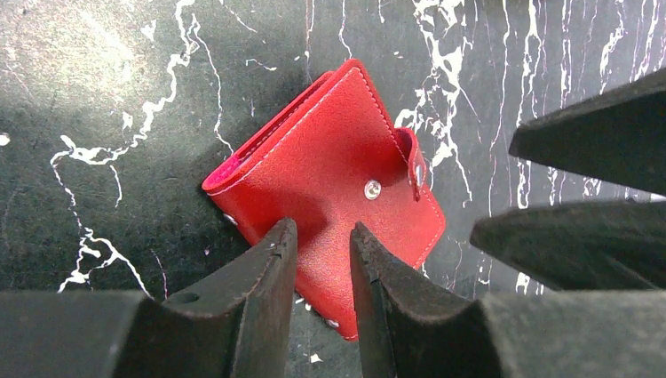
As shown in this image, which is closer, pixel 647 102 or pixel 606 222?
pixel 606 222

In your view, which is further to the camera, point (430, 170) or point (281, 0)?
point (430, 170)

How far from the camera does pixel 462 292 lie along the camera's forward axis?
263 millimetres

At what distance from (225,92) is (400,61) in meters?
0.095

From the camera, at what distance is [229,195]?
0.132 m

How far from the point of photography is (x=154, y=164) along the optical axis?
0.127 meters

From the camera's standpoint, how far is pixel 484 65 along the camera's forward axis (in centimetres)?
24.0

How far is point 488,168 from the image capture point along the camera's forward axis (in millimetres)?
261

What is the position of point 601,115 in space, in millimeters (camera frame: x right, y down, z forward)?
(88, -24, 125)

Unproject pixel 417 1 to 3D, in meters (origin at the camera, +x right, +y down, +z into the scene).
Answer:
(0.043, -0.096, 0.194)

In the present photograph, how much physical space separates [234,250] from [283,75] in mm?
72

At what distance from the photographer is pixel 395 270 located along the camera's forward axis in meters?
0.095

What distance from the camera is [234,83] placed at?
0.461ft

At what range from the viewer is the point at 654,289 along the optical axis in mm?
95

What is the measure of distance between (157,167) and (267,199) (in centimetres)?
3.9

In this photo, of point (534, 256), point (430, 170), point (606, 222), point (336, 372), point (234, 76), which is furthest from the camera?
point (430, 170)

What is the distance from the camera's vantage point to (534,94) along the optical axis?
0.286 m

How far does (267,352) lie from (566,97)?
0.336m

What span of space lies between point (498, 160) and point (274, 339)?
222 millimetres

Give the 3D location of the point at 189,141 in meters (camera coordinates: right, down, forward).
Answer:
(-0.050, -0.017, 0.133)

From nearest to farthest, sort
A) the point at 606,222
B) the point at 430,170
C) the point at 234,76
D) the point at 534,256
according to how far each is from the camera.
the point at 606,222, the point at 534,256, the point at 234,76, the point at 430,170

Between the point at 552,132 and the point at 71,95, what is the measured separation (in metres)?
0.159

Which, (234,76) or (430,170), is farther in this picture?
(430,170)
